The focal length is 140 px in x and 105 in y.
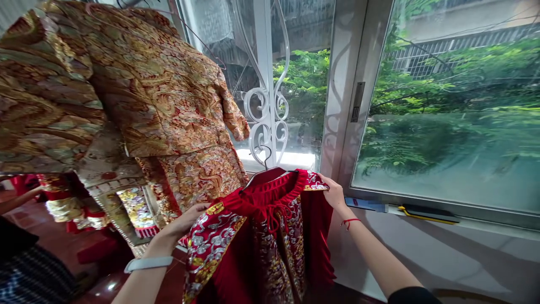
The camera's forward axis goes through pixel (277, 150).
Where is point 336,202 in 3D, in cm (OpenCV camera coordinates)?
(17.7, 20.7, 40.5)

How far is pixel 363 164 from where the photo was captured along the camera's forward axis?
206.2cm

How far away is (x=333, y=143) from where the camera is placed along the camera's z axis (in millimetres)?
610

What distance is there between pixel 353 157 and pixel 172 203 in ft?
2.45

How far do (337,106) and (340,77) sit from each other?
0.13m

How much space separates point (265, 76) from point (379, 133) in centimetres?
271.1

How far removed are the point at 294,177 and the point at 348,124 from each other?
0.37 m

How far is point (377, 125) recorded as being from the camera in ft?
8.06

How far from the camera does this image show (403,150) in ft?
6.54

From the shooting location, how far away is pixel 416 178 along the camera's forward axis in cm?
57.8

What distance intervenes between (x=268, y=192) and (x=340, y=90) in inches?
21.61

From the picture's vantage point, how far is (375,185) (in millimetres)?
645

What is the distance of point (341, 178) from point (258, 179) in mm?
497

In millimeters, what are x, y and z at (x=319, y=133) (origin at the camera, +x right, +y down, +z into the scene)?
(197, -105, 629)

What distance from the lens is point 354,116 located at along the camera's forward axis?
537mm

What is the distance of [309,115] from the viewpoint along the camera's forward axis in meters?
2.95

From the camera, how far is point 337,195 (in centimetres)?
41.6

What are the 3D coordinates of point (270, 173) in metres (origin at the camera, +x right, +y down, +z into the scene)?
(-0.020, 0.080, 0.358)
